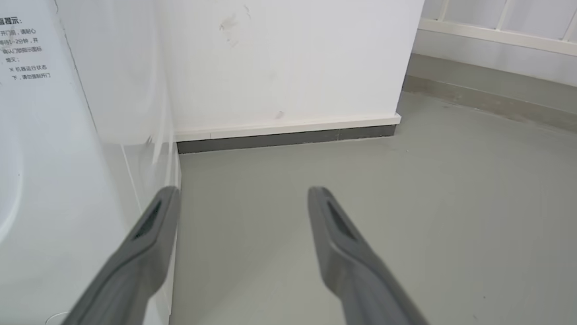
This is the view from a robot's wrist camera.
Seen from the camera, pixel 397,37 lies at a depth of 91.6 cm.
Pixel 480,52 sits 146.3 cm from the camera.
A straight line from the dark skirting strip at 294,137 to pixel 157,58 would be 48.3 cm long.
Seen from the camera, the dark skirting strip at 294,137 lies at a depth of 102.8 cm.
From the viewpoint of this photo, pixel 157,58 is 67.6 cm away.
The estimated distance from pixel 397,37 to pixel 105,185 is 84.5 cm.
